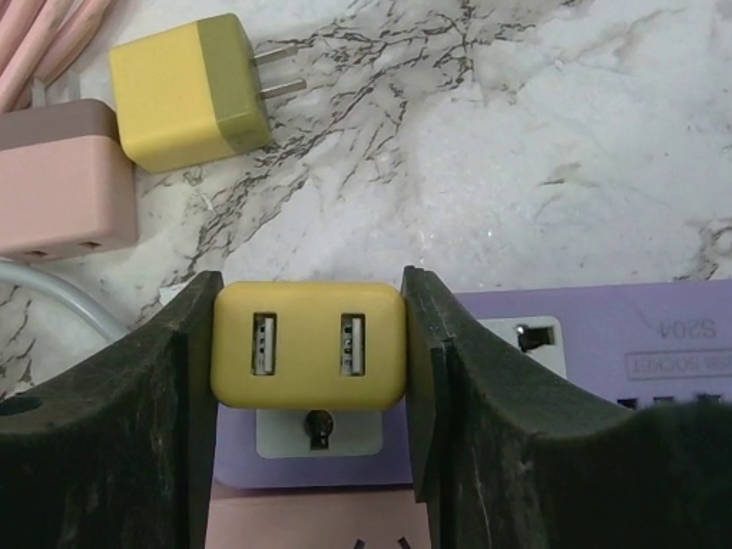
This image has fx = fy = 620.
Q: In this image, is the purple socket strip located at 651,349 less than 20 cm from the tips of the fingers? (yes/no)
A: Yes
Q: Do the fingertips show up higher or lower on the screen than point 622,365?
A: Higher
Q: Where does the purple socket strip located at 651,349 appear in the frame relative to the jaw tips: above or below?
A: Below
